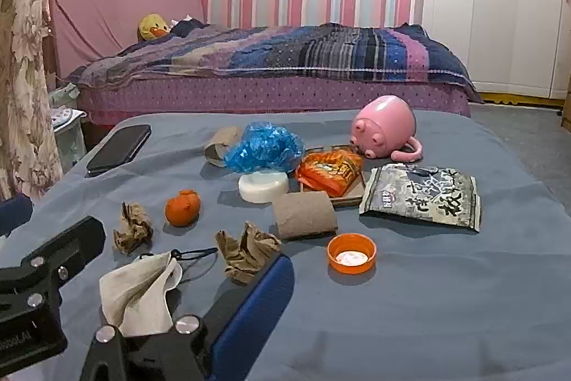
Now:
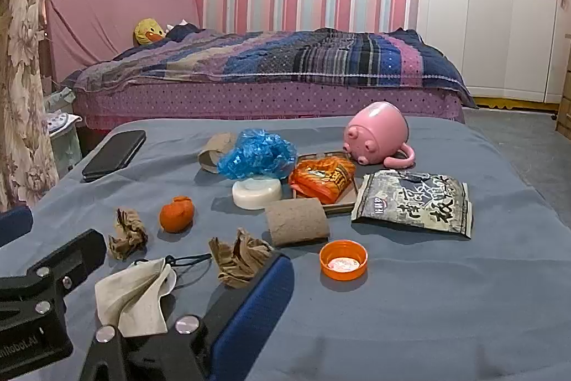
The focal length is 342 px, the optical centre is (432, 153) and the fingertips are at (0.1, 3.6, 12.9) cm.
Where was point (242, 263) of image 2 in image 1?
[249, 257]
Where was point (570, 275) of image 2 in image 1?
out of view
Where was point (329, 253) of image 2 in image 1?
[336, 247]
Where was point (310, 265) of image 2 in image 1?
[317, 259]
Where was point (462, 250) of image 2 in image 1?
[470, 244]
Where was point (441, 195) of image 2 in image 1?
[449, 189]
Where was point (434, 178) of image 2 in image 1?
[442, 172]
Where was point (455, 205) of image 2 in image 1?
[464, 199]
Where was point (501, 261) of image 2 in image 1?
[509, 255]
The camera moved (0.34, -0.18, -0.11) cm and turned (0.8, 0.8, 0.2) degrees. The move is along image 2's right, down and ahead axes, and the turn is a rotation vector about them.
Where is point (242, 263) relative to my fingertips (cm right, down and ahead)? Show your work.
In image 1: (249, 257)
Lens distortion: too large to triangulate
Depth by eye ≈ 21.6 cm
Right of the camera ≈ -14.1 cm
Down from the camera ≈ 8.2 cm
Offset = (right, down, depth) - fingertips = (-14.1, 8.2, 21.6) - (0.1, 3.6, 12.9) = (-14.2, 4.6, 8.7) cm
Would closing now pinch that exact spot? no
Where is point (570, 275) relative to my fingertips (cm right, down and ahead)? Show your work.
In image 1: out of view, so can't triangulate
Depth by eye ≈ 27.4 cm
Right of the camera ≈ 12.4 cm
Down from the camera ≈ 10.9 cm
Offset = (right, down, depth) - fingertips = (12.4, 10.9, 27.4) - (0.1, 3.6, 12.9) = (12.3, 7.3, 14.5) cm
Would closing now pinch that exact spot? no
